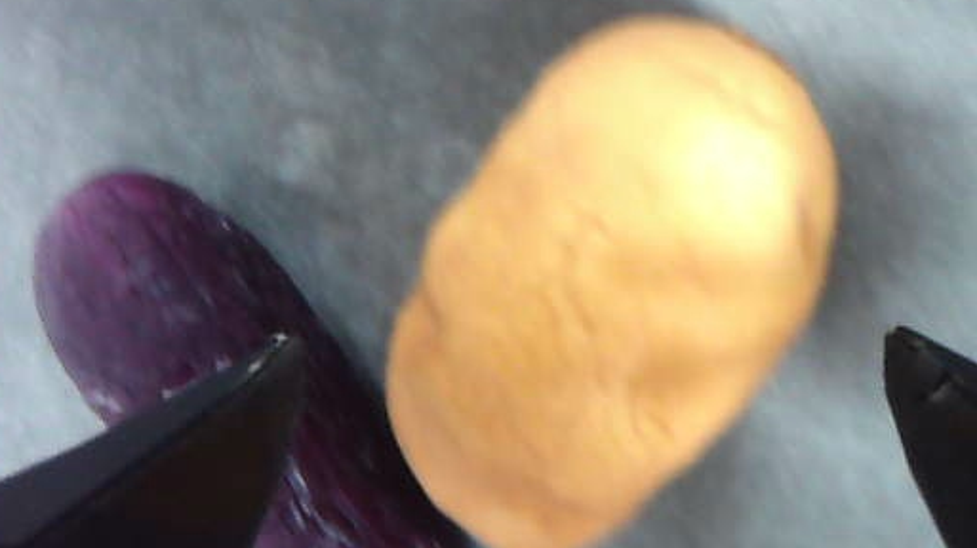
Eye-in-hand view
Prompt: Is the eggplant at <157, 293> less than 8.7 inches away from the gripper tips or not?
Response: yes

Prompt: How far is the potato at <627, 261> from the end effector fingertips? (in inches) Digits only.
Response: 0.7

